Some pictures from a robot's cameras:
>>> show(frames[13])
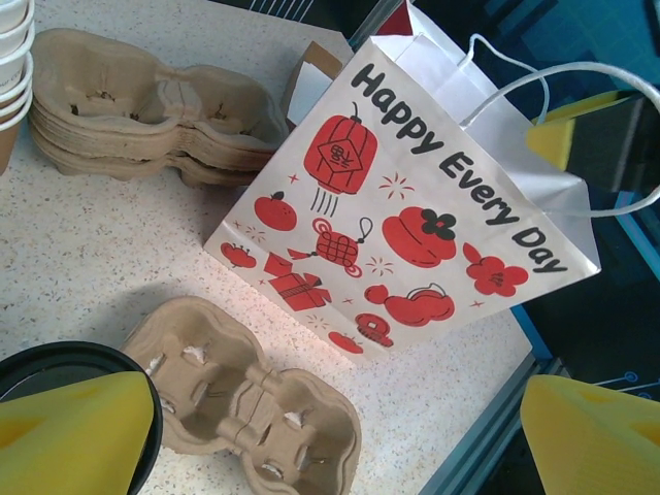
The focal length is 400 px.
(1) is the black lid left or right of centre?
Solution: left
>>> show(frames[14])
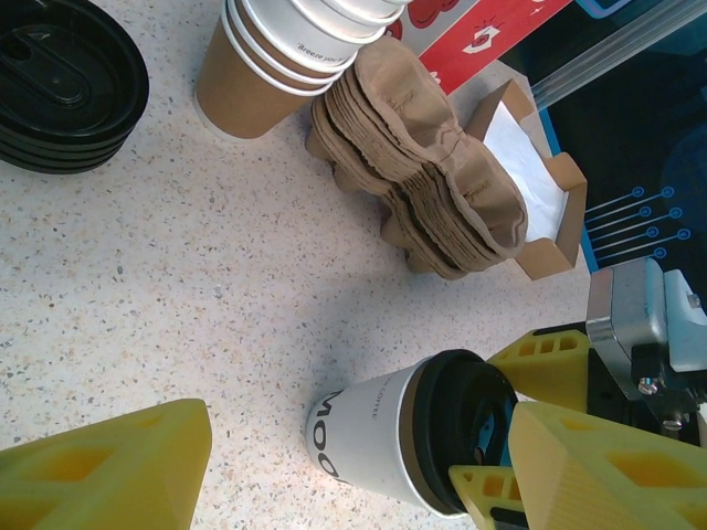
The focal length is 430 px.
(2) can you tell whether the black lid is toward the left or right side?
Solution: right
